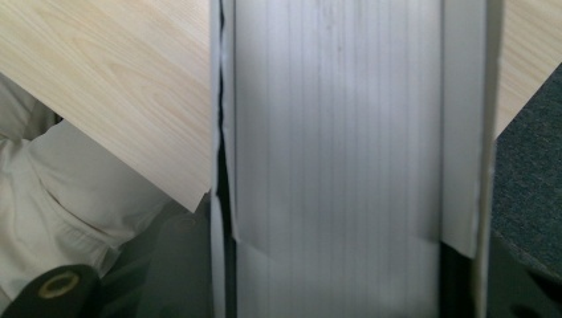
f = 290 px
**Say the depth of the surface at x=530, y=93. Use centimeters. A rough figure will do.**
The surface at x=530, y=93 sits about 26 centimeters away.

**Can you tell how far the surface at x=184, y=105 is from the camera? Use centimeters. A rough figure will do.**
It's about 28 centimeters away.

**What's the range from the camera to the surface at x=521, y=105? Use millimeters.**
262 millimeters.

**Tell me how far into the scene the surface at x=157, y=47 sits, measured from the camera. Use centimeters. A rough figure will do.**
It's 27 centimeters away.

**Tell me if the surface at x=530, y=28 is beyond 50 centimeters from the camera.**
Nope.

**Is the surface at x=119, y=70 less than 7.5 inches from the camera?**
Nope.

